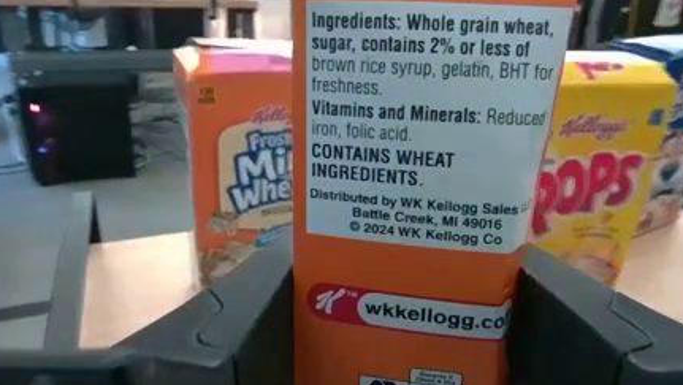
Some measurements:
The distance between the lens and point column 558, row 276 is 8 centimeters.
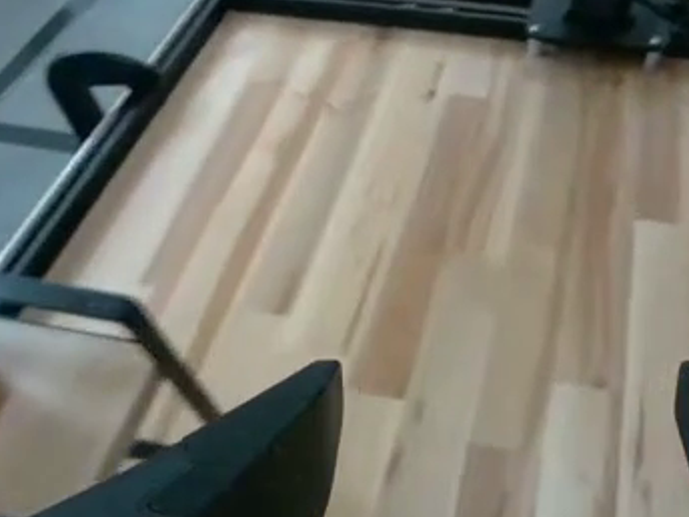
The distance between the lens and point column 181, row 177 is 55 centimeters.
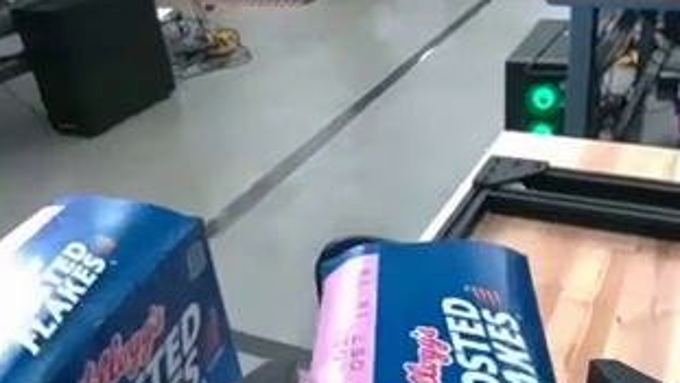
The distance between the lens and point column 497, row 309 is 11 centimeters.
